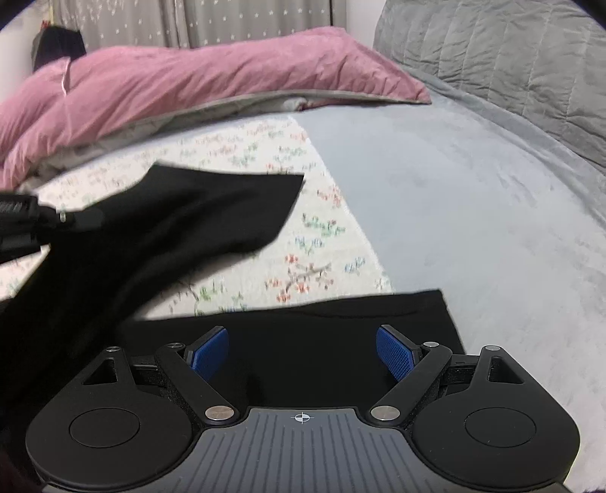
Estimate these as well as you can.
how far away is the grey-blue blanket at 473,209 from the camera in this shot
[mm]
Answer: 307 millimetres
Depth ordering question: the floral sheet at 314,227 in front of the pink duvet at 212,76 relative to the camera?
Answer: yes
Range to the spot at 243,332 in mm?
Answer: 158 millimetres
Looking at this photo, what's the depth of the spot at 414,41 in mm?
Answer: 810 millimetres
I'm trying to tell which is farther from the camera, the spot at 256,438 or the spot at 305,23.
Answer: the spot at 305,23
